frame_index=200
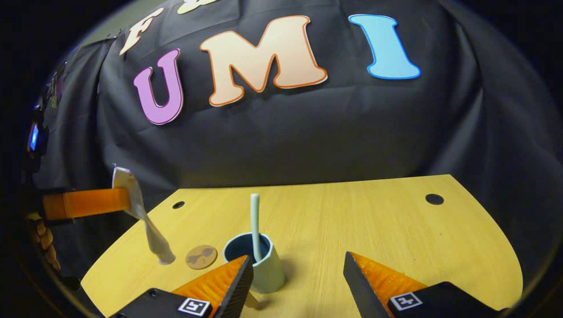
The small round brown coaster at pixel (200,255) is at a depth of 33 cm.
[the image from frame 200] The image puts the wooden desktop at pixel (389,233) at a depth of 30 cm.
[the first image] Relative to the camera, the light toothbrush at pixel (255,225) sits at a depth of 25 cm.
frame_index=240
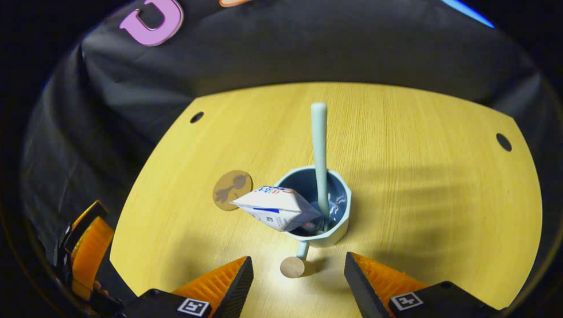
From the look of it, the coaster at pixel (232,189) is 32 cm from the camera.
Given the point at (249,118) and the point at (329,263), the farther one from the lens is the point at (249,118).
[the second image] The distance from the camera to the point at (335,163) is 29 cm.
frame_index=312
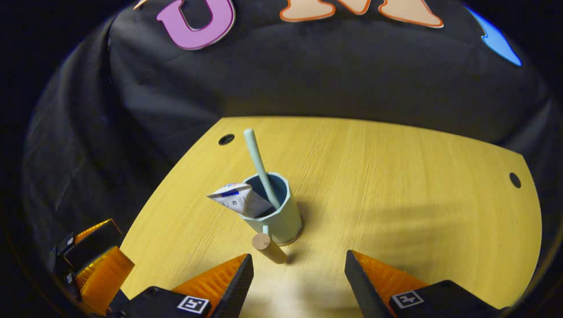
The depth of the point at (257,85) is 51 cm.
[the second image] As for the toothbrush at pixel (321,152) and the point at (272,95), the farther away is the point at (272,95).
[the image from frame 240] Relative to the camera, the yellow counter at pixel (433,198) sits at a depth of 20 cm.
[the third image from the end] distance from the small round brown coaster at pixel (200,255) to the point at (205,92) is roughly 54 cm
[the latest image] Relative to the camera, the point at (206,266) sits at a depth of 27 cm.
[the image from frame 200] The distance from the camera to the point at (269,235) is 38 cm.
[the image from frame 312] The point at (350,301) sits 17 cm from the camera.
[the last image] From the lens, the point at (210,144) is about 58 cm away.
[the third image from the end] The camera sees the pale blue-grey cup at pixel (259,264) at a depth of 20 cm.
